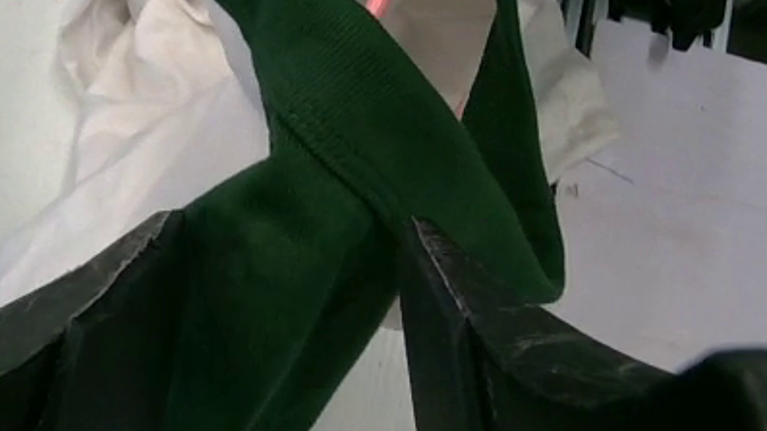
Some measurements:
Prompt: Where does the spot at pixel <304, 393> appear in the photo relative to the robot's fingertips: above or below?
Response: below

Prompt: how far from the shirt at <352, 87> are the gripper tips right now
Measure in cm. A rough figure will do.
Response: 3

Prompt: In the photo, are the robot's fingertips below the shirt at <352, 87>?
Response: yes

